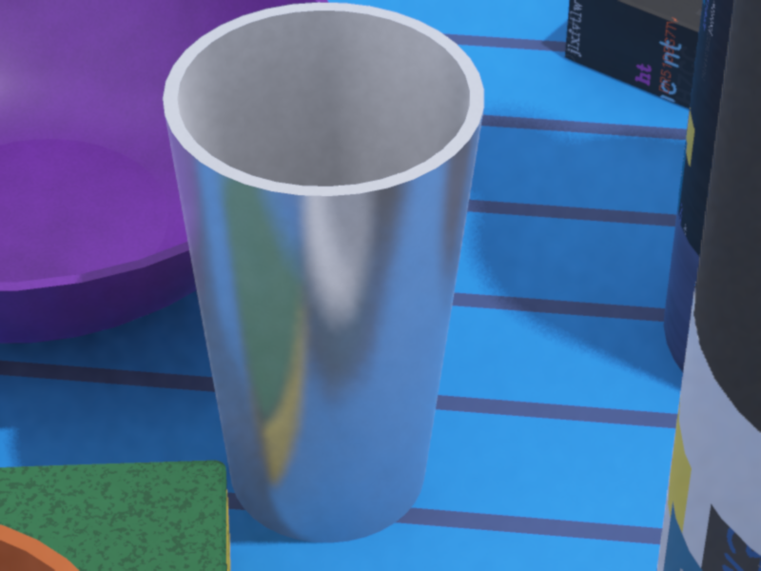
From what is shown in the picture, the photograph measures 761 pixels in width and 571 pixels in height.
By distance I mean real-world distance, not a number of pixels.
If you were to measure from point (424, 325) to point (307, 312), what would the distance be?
0.03 metres

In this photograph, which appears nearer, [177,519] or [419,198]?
[419,198]

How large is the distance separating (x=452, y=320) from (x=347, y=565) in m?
0.09

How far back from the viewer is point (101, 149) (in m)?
0.65

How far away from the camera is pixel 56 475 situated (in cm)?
51.3

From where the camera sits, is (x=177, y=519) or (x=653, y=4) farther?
(x=653, y=4)

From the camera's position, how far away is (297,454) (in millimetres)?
516

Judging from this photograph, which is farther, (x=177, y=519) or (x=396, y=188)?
(x=177, y=519)

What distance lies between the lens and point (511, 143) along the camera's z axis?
25.79 inches

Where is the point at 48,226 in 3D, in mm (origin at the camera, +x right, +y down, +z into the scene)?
(-91, -16, 619)

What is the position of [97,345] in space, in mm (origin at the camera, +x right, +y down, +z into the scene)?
(-74, 16, 590)

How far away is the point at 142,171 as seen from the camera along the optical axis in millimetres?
637

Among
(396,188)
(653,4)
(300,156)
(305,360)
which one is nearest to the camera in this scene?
(396,188)

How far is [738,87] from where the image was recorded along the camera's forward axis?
12.96 inches

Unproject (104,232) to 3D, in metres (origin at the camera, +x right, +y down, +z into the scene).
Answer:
(-0.075, -0.014, 0.617)

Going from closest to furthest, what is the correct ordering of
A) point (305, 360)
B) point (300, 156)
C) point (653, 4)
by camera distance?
point (305, 360), point (300, 156), point (653, 4)

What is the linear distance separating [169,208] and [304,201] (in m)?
0.17

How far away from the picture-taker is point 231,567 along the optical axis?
53.3 cm

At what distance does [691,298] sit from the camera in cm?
56.8

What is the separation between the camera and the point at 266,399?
0.51 metres

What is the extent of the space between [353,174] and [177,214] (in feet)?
0.35

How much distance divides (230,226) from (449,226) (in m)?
0.05

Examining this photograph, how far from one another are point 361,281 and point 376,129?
57mm
